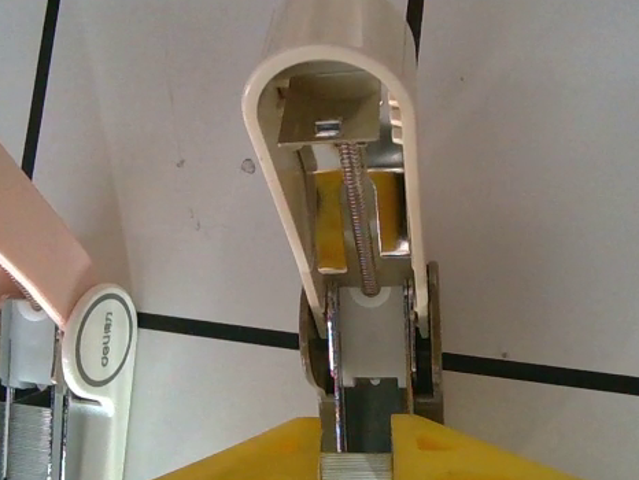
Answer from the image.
The cream stapler at (342, 161) and the pink-lidded stapler at (36, 368) are four inches apart.
The camera sees the cream stapler at (342, 161) at a depth of three inches.
The camera's distance to the pink-lidded stapler at (36, 368) comes out to five inches.
From the look of it, the spot at (521, 305) is five inches from the camera.
Measured from the camera, the spot at (41, 73) is six inches away.
